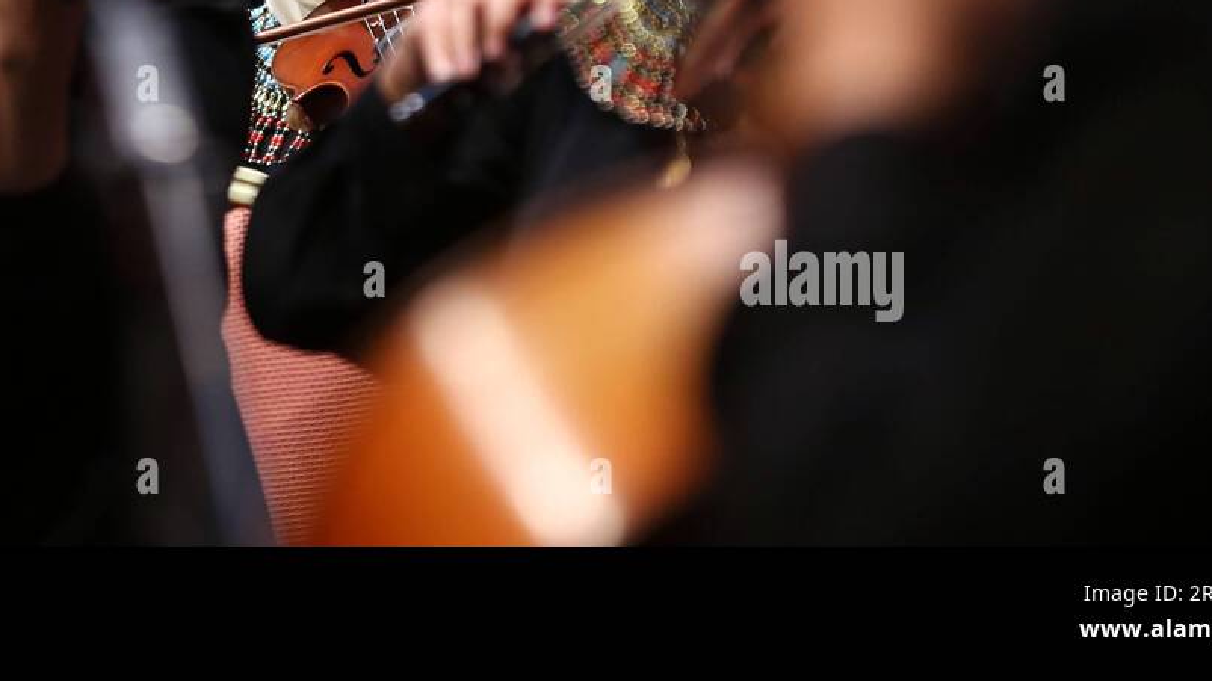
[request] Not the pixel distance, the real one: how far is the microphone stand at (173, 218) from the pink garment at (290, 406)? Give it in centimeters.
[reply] 28.3 centimeters
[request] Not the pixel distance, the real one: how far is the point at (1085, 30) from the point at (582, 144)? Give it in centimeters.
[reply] 76.3 centimeters
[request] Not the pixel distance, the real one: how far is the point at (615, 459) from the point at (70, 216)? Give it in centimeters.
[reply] 60.6 centimeters
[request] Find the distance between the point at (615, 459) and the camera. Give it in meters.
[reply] 2.131 meters
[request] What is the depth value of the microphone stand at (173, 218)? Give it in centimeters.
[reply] 250.9 centimeters
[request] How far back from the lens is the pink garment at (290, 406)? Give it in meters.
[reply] 2.736 meters
